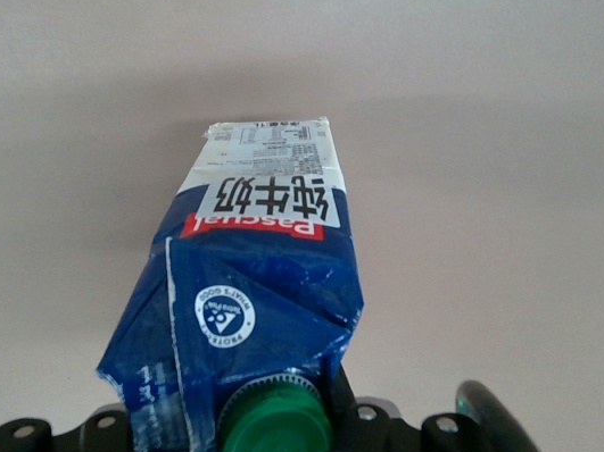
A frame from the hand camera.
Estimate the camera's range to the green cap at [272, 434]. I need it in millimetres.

109 millimetres

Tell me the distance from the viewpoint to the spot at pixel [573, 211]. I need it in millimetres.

444 millimetres

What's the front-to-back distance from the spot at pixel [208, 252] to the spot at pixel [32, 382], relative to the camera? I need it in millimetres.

414 millimetres

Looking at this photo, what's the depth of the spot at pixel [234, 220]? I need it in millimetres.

145 millimetres

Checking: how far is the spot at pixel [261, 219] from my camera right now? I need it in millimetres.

147 millimetres

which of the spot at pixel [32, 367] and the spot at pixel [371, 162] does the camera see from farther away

the spot at pixel [32, 367]

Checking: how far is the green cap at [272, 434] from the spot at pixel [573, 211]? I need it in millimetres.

439 millimetres

